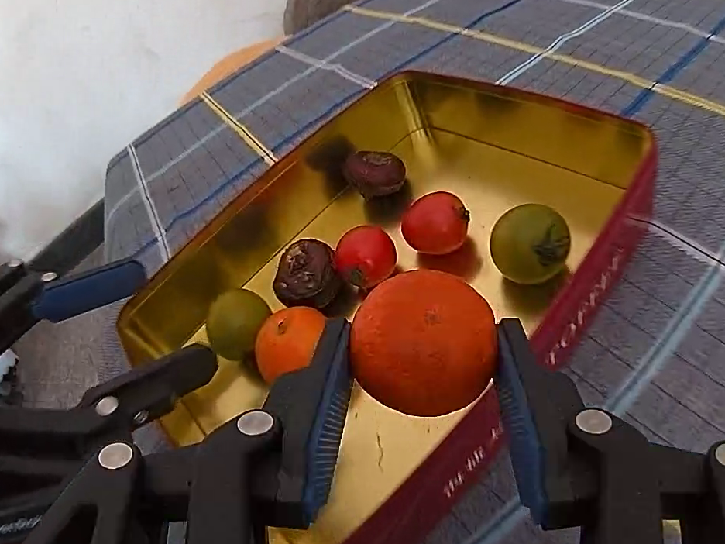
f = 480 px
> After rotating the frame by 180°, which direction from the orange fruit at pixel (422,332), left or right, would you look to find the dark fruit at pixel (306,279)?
right
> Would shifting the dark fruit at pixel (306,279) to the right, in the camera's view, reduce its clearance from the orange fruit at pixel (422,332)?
yes
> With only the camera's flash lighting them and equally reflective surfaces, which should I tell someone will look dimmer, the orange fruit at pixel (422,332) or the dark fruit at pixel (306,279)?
the dark fruit
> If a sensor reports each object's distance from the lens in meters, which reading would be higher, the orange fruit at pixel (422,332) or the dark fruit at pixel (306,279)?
the dark fruit
